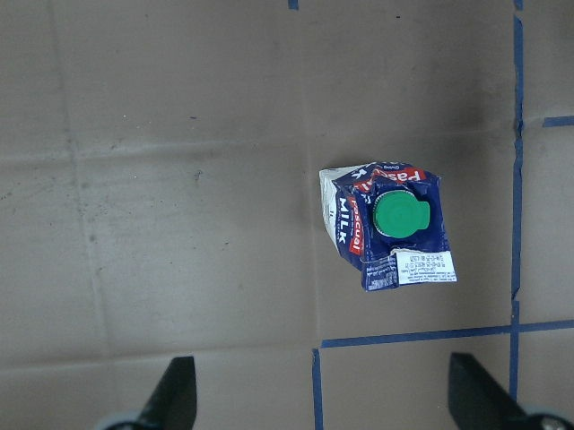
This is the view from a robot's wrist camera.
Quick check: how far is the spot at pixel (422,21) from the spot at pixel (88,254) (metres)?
roughly 0.442 m
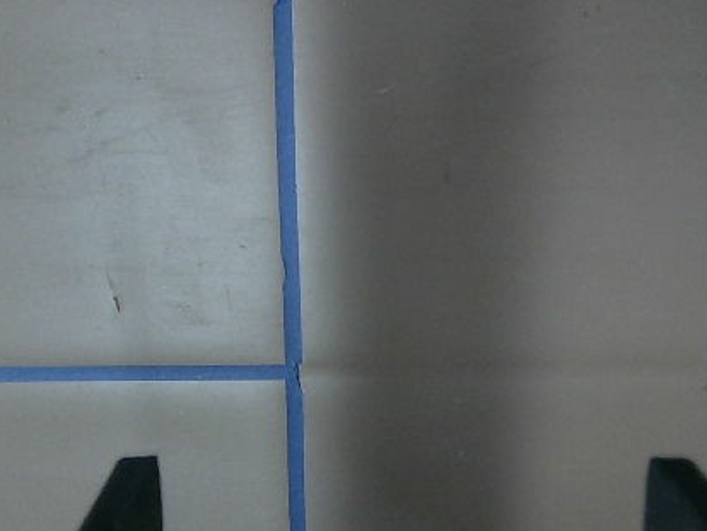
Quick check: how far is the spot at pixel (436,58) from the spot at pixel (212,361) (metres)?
roughly 0.211 m
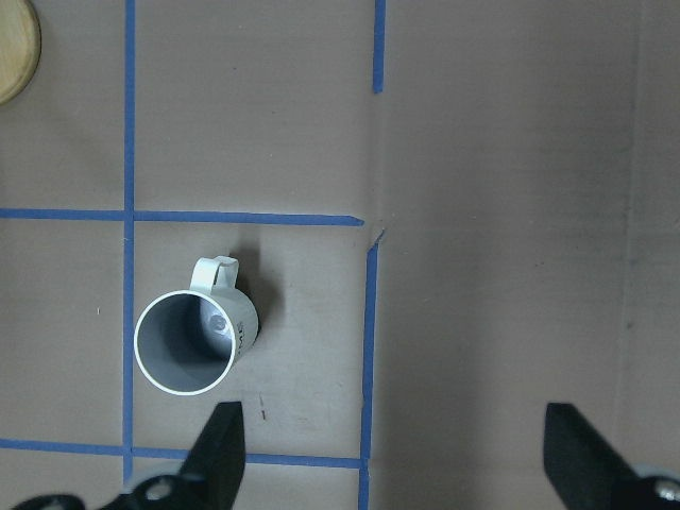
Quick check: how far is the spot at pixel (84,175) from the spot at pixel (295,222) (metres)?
roughly 0.207 m
